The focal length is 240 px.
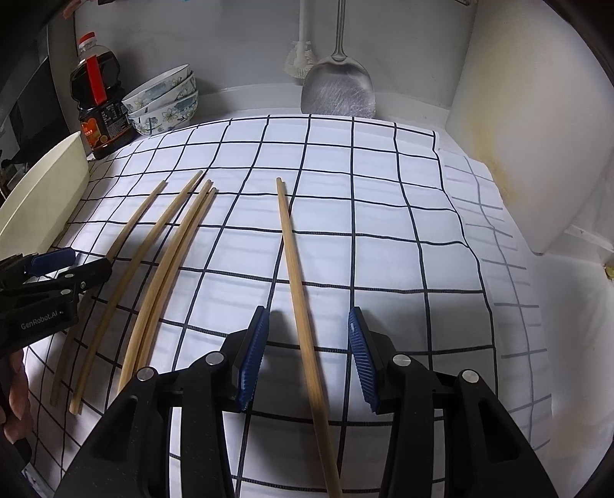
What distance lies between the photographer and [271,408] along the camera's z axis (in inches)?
3.95

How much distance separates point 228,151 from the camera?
0.222 metres

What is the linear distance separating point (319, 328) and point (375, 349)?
4.7cm

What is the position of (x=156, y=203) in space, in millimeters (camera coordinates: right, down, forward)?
(-144, -55, 186)

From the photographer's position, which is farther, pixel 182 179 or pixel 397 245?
pixel 182 179

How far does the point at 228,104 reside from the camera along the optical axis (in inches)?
12.42

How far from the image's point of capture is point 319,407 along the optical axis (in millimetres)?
100

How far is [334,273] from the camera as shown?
0.475 feet

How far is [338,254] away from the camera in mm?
152

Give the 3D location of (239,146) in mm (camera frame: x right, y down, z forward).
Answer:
(-73, -123, 223)

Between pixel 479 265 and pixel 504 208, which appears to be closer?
pixel 479 265

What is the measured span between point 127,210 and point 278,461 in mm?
244

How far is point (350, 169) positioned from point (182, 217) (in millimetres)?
157

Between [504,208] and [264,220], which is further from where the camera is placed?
[504,208]

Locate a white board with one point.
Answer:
(537, 115)

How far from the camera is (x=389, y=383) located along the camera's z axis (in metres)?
0.068

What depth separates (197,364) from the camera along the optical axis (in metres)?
0.071

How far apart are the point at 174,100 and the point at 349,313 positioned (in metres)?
0.338
